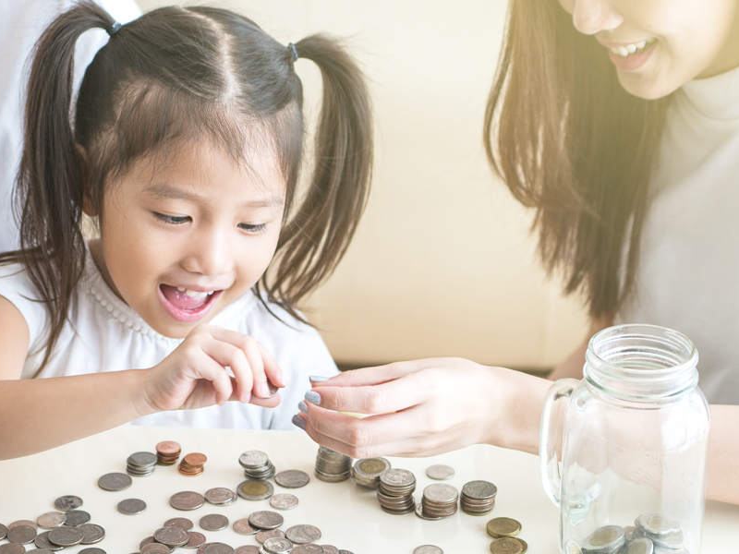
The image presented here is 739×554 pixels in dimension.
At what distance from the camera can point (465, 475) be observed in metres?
0.97

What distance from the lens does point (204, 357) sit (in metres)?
0.84

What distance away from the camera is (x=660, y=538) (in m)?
0.82

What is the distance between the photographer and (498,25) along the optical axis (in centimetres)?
230

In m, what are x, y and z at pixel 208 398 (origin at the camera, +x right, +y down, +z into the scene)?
(-0.16, 0.12, 0.89)

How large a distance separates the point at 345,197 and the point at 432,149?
3.75ft

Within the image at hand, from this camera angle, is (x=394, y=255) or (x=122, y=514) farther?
(x=394, y=255)

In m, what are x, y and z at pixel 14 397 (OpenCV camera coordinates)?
(-0.37, 0.13, 0.94)

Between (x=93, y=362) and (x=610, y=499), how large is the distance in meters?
0.73

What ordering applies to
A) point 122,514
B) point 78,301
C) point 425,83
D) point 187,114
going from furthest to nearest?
point 425,83, point 78,301, point 187,114, point 122,514

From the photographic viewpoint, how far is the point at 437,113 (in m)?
2.36

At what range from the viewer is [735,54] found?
4.03ft

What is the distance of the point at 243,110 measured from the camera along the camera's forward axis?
107 cm

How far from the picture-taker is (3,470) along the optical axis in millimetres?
940

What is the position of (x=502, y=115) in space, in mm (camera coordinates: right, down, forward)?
(193, -237, 1363)

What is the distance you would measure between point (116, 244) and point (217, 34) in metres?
0.28

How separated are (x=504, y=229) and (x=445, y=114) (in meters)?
0.36

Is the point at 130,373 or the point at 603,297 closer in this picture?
the point at 130,373

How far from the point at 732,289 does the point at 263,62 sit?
27.6 inches

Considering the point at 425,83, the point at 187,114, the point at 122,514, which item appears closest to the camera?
the point at 122,514

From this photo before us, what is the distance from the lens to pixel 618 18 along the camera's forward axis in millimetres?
1095

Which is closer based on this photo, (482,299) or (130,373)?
(130,373)

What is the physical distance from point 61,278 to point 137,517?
0.41m
